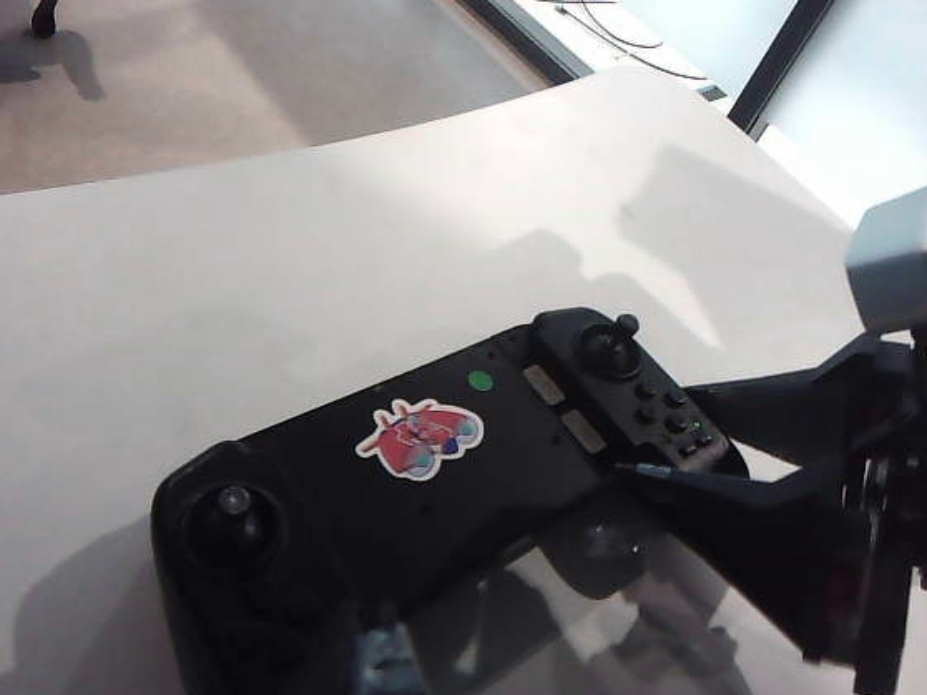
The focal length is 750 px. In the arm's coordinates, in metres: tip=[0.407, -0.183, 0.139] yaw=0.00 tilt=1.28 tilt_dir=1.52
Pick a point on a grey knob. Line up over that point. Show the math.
Grey knob: pixel (233, 504)
Going straight down, the gripper lands: below the image
Offset right in the image ≈ -0.035 m
Offset up in the image ≈ 0.090 m
Image right, in the arm's axes = (cos(yaw), sin(yaw)) = (cos(0.00), sin(0.00)) = (1.000, 0.000)
Image up, in the arm's axes = (-sin(yaw), cos(yaw)) = (0.000, 1.000)
Move = offset right × image right + offset up × image up = -0.035 × (1.000, 0.000) + 0.090 × (0.000, 1.000) = (-0.035, 0.090) m
Goal = tip + move = (0.407, -0.183) + (-0.035, 0.090) = (0.372, -0.093) m
Distance to move = √((-0.035)² + 0.090²) = 0.097 m
Already lined up (within 0.02 m)? 0.097 ≥ 0.02, so no
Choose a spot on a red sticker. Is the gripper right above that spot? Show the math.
Red sticker: pixel (421, 436)
Going straight down, the gripper lands: below the image
Offset right in the image ≈ 0.027 m
Offset up in the image ≈ 0.137 m
Image right, in the arm's axes = (cos(yaw), sin(yaw)) = (cos(0.00), sin(0.00)) = (1.000, 0.000)
Image up, in the arm's axes = (-sin(yaw), cos(yaw)) = (0.000, 1.000)
Move = offset right × image right + offset up × image up = 0.027 × (1.000, 0.000) + 0.137 × (0.000, 1.000) = (0.027, 0.137) m
Goal = tip + move = (0.407, -0.183) + (0.027, 0.137) = (0.434, -0.046) m
Distance to move = √(0.027² + 0.137²) = 0.140 m
Lined up (within 0.02 m)? 0.140 ≥ 0.02, so no
